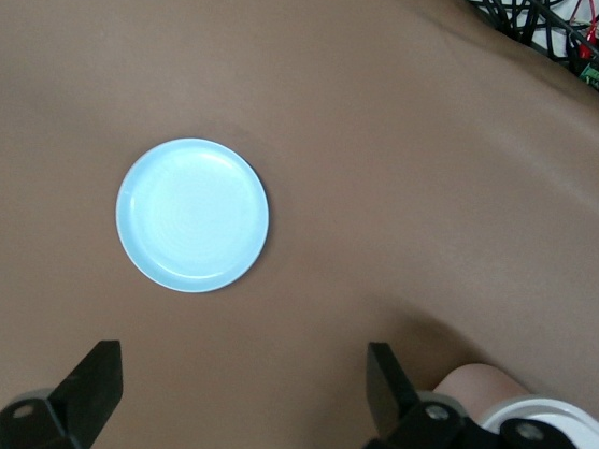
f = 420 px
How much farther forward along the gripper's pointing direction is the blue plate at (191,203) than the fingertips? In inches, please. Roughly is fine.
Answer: 14
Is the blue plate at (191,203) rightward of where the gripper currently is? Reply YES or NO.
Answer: NO
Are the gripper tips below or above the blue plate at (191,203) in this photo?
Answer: below
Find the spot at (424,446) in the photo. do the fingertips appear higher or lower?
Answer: higher
